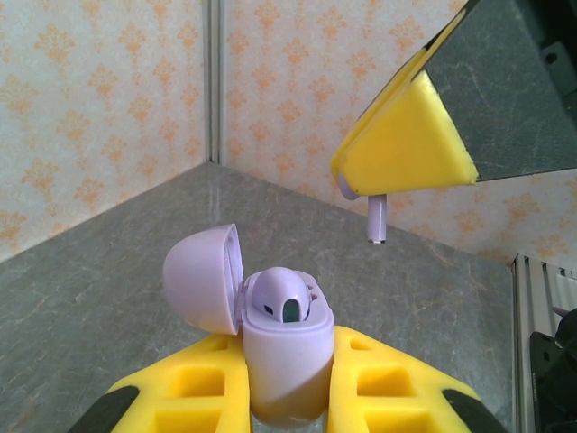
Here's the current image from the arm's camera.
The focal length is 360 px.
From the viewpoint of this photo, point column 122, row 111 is 0.665 m away.
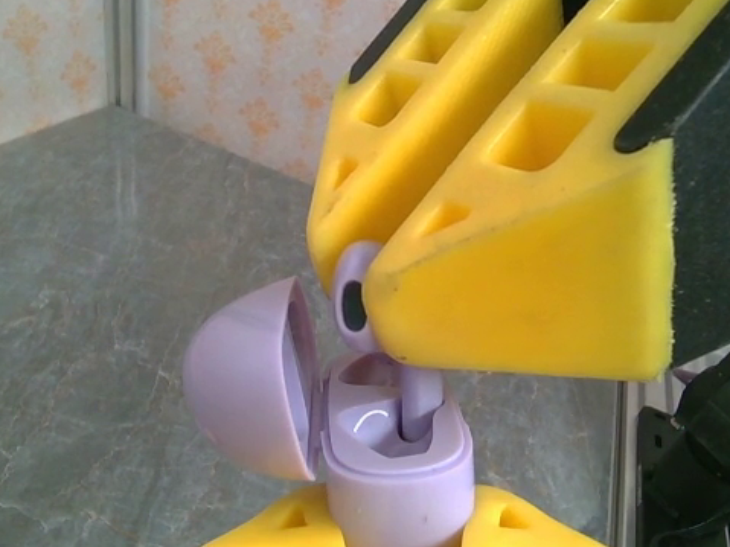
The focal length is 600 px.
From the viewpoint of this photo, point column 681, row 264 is 0.069 m away.
